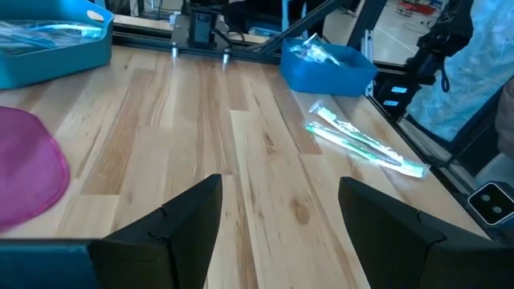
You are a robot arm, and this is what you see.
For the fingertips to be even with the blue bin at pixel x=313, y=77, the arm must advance 43.1 cm.
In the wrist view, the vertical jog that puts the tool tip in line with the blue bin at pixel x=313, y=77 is 0.9 cm up.
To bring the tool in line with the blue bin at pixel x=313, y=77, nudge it right.
